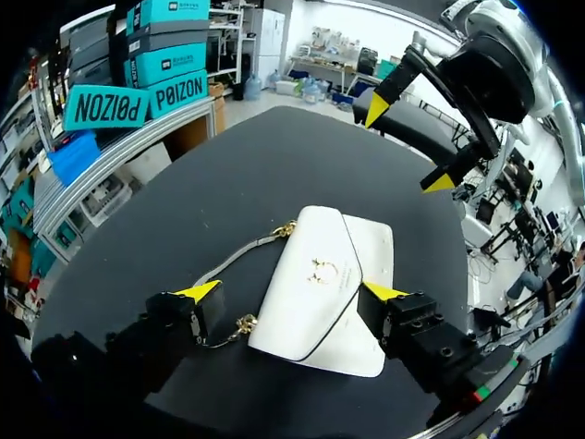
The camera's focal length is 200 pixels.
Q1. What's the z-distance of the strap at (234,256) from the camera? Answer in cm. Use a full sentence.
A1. The camera sees the strap at (234,256) at a depth of 26 cm.

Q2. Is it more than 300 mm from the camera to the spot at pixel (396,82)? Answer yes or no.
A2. No

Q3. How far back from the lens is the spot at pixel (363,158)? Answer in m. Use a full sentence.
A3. The spot at pixel (363,158) sits 0.49 m from the camera.

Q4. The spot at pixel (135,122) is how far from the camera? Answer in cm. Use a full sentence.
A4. The z-distance from the camera to the spot at pixel (135,122) is 48 cm.

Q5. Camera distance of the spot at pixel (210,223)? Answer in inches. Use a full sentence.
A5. The spot at pixel (210,223) lies at roughly 12 in from the camera.

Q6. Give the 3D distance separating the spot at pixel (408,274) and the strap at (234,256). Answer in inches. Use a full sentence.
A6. The estimated distance from the strap at (234,256) to the spot at pixel (408,274) is 11 in.

